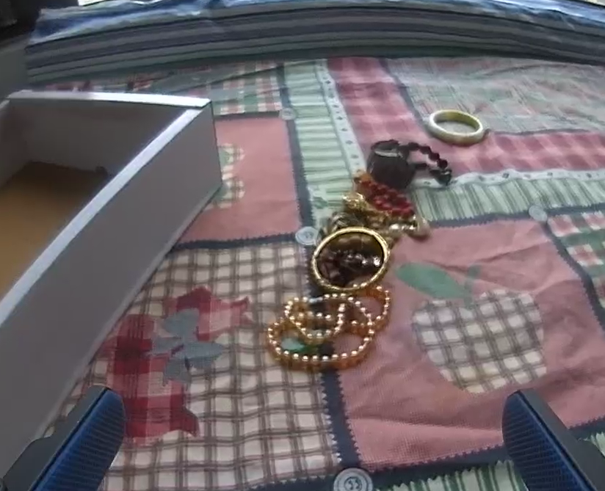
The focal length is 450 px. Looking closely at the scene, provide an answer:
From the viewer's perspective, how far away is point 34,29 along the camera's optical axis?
669 mm

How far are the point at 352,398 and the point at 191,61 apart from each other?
2.072 ft

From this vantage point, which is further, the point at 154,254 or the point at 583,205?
the point at 583,205

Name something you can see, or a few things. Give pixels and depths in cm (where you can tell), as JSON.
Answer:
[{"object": "white box", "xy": [139, 188], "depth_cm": 34.2}, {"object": "patchwork cloth", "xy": [462, 437], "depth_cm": 26.6}, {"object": "gold beads", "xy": [330, 327], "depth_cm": 34.6}, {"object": "pale bangle", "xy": [456, 123]}]

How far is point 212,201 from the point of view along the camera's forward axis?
18.27 inches

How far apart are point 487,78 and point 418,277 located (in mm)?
491

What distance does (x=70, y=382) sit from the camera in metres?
0.299

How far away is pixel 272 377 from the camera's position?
0.311 m

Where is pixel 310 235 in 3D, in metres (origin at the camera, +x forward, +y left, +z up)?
(0.421, -0.007, 0.010)

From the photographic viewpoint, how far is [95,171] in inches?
20.18

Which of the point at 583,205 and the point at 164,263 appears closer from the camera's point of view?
the point at 164,263

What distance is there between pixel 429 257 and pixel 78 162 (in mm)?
428

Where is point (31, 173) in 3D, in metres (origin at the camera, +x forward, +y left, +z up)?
(0.521, 0.360, 0.098)

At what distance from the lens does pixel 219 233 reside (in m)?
0.428

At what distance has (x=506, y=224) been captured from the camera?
1.405 feet

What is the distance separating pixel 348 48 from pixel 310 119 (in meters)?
0.238

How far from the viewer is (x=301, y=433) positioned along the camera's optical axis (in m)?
0.277

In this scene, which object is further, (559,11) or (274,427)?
(559,11)
